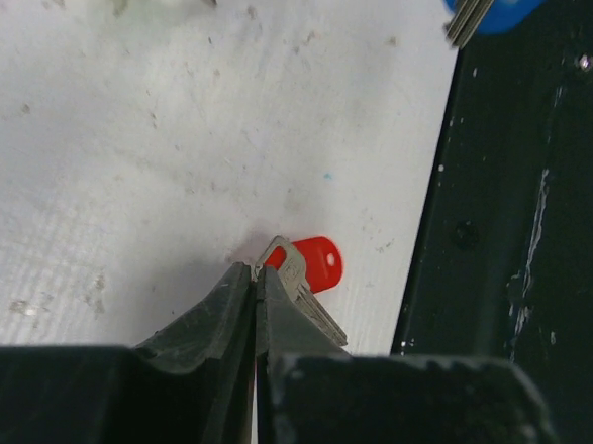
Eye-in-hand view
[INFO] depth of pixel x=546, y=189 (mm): 239
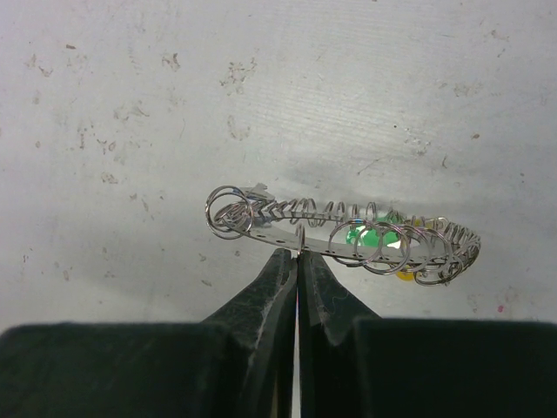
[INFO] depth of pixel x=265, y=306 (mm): 87
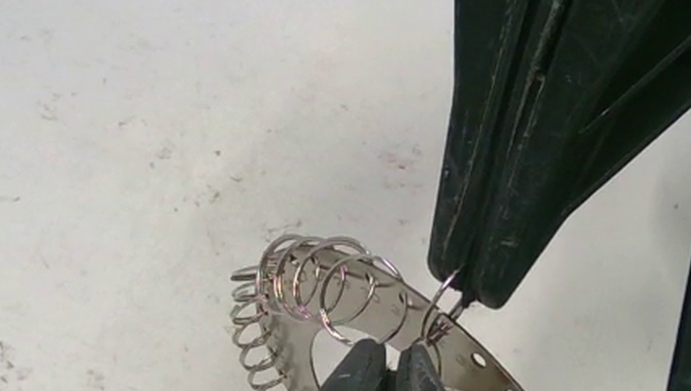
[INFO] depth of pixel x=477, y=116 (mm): 135
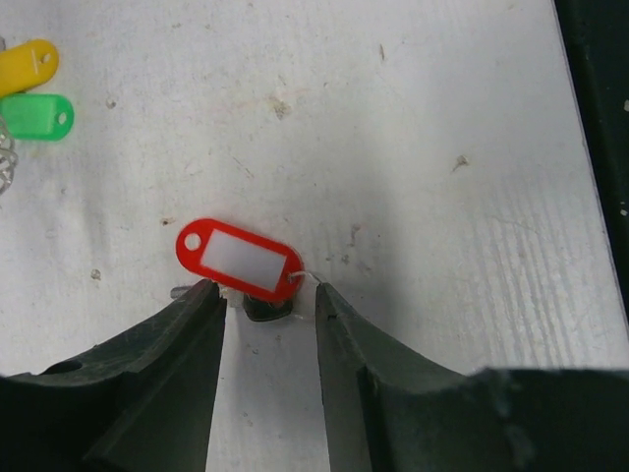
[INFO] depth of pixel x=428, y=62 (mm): 155
